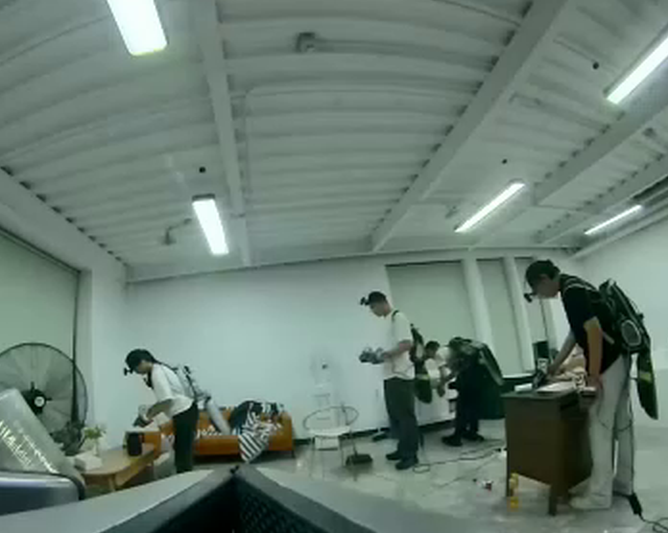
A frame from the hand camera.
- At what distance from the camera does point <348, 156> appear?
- approx. 8.5 ft
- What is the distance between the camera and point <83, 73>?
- approx. 3.7 ft
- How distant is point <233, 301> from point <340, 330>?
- approx. 5.1 ft
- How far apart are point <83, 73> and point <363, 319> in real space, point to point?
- approx. 13.0 ft
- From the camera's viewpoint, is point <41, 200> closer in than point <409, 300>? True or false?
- true
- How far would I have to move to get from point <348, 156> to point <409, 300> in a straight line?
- approx. 8.7 ft
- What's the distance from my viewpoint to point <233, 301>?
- approx. 12.4 ft
